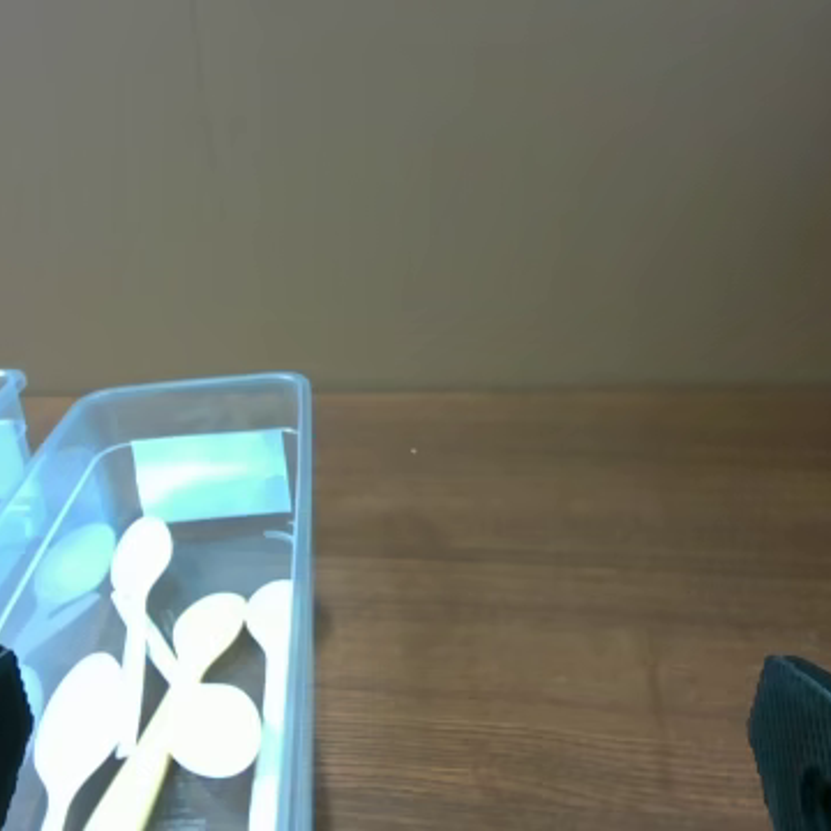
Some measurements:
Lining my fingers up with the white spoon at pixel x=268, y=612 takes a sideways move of six centimetres left.
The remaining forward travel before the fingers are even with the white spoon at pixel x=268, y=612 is twenty-three centimetres.
